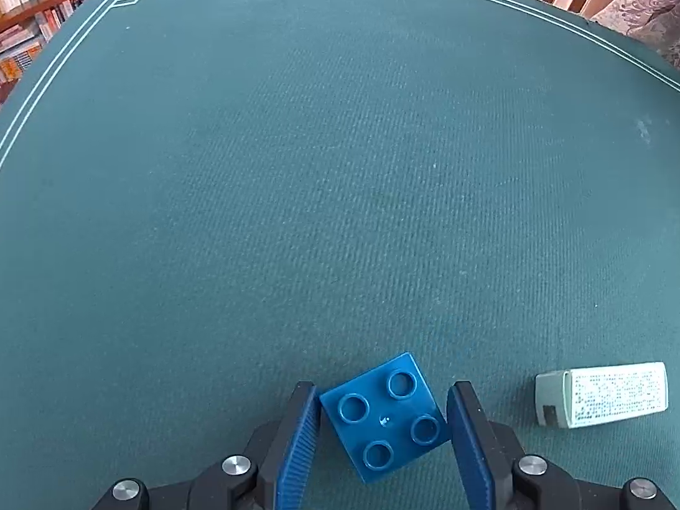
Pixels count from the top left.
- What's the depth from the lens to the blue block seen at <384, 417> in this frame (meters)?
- About 0.111 meters
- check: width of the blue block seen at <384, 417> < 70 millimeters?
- Yes
